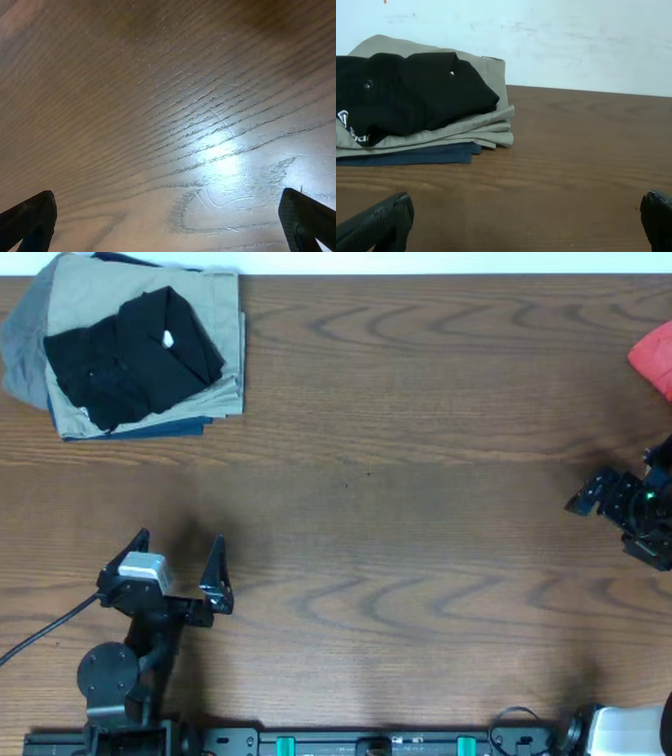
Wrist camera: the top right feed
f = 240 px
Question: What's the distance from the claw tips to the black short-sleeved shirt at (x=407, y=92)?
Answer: Close to 12.2 inches.

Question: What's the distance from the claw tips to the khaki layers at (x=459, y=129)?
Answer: Close to 10.6 inches.

